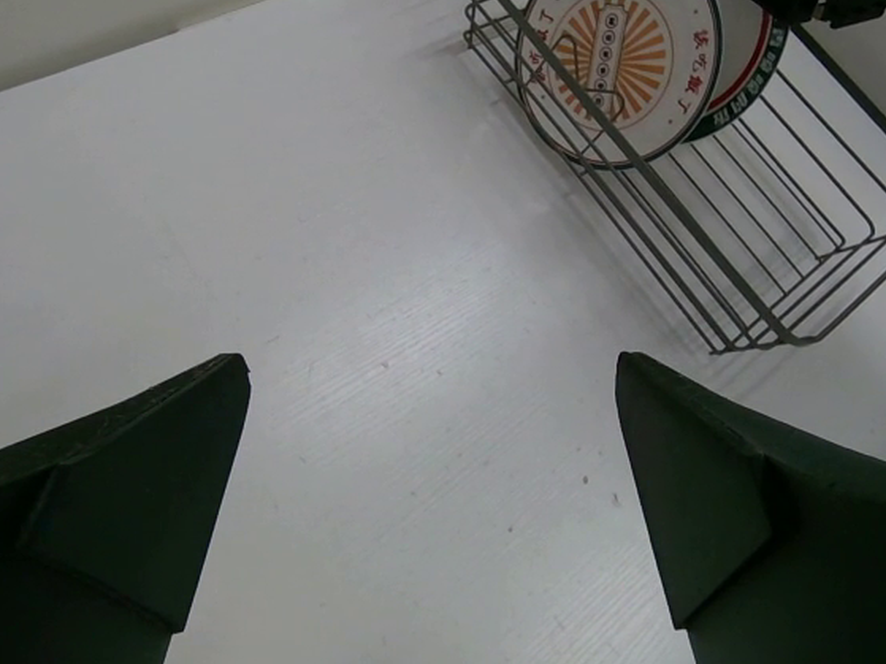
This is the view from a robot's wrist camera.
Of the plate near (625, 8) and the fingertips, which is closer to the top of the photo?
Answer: The plate near (625, 8)
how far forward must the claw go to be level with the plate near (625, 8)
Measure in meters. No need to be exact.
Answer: 0.40 meters
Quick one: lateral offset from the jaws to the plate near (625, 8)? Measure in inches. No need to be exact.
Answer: Right: 6 inches
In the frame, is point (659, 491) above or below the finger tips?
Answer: Below
